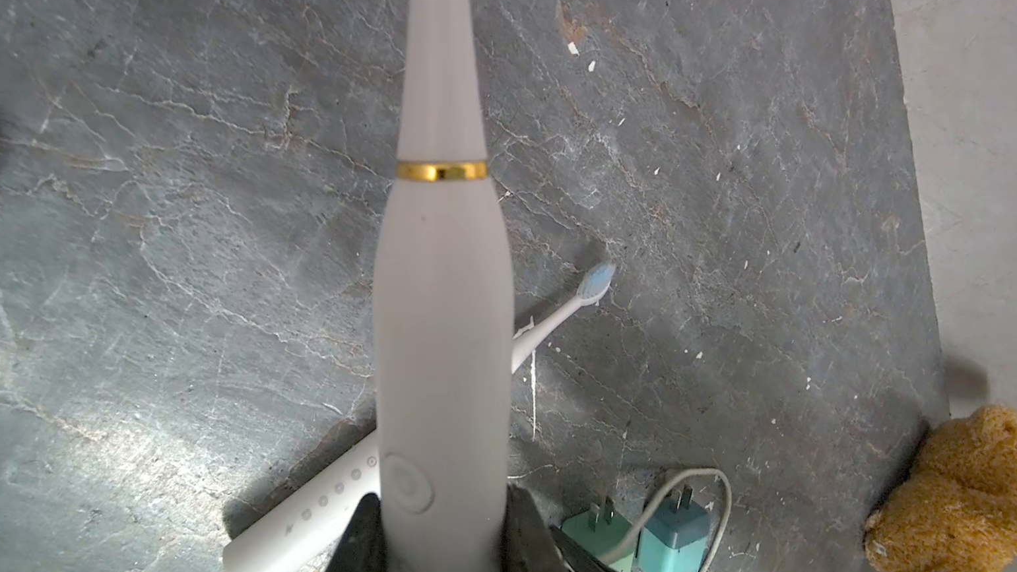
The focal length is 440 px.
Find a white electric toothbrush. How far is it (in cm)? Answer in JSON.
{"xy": [454, 479], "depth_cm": 7.2}
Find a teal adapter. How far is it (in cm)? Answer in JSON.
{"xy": [674, 534], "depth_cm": 29.1}
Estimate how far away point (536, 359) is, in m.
0.241
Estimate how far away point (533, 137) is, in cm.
21.5
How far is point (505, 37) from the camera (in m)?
0.199
